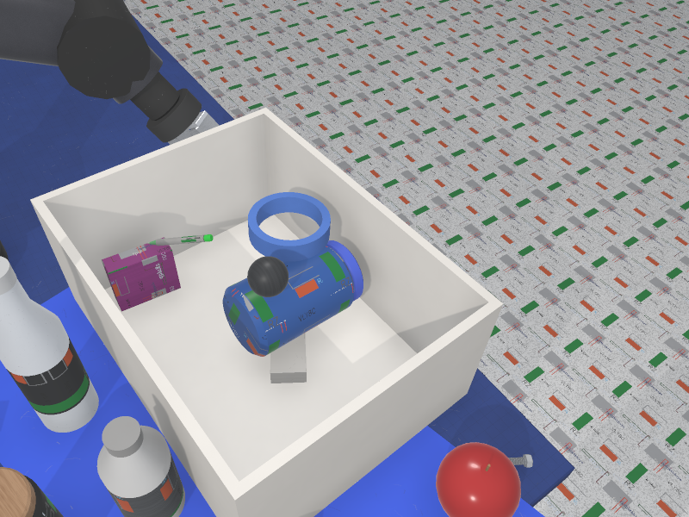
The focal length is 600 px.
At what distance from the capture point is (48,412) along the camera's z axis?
60.5 cm

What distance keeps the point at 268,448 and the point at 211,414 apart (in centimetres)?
7.5

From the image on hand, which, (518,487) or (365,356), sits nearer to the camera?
(518,487)

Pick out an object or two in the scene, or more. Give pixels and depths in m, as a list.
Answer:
- box (141, 274): 0.721 m
- pen (183, 239): 0.704 m
- ball (268, 277): 0.601 m

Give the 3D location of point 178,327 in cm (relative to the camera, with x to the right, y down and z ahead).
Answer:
(-20.4, 8.5, 73.3)

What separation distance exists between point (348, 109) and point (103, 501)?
2167 millimetres

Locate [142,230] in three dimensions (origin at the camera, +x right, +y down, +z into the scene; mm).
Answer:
(-253, -35, 747)

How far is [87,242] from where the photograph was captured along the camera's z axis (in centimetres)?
70.3

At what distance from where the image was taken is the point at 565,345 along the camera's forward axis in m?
1.79

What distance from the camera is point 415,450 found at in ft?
2.12

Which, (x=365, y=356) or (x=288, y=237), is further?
(x=288, y=237)

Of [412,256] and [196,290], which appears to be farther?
[196,290]

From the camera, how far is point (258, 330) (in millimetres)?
624

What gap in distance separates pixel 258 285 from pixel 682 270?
1.88 m

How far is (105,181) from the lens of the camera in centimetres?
66.8

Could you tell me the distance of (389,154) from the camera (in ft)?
7.76

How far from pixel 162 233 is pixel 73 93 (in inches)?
18.20

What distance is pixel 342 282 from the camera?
0.68 metres
